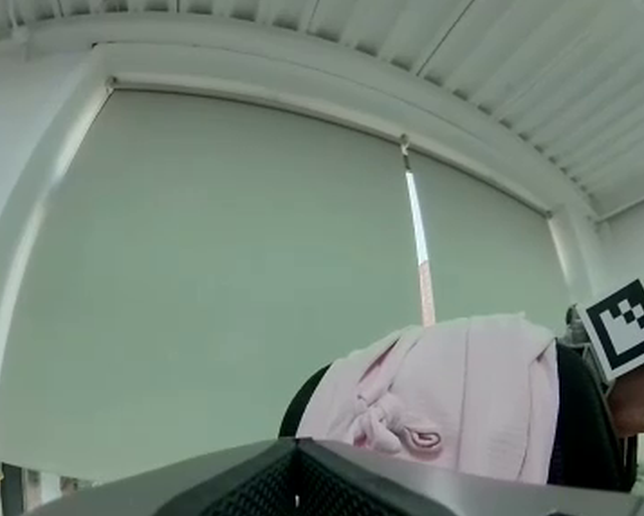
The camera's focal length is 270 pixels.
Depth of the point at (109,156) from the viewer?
3.4 ft.
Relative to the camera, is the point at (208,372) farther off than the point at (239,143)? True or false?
False.
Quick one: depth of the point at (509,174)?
6.7 ft.
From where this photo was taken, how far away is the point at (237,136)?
4.4 ft.
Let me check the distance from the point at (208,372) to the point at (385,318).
2.6 ft.
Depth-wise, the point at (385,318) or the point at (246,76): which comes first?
The point at (385,318).
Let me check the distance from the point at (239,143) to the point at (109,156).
2.1 ft.
